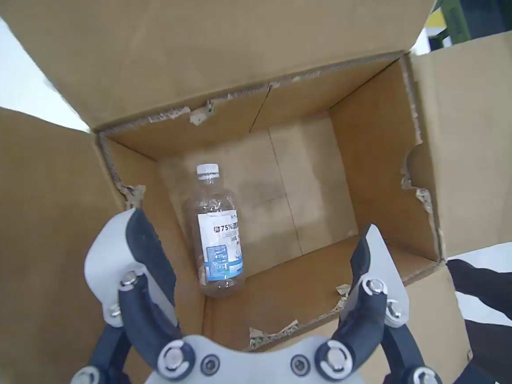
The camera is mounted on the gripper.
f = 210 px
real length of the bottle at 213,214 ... 184 mm.
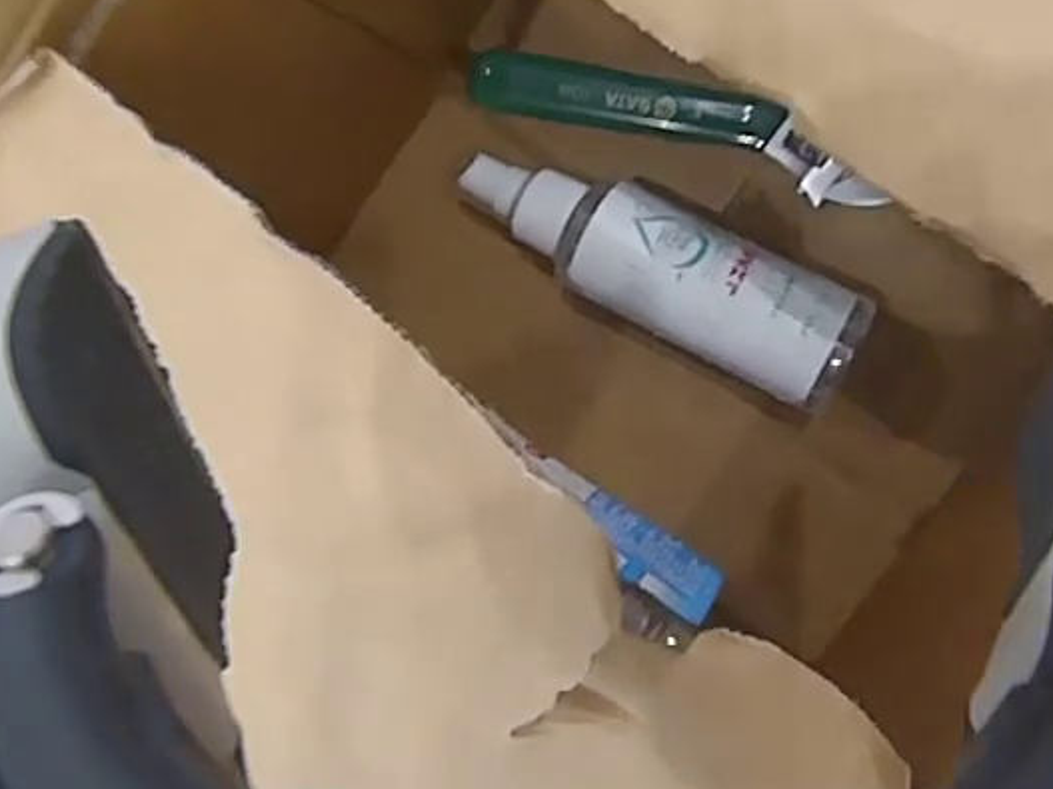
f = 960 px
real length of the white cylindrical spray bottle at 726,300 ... 141 mm.
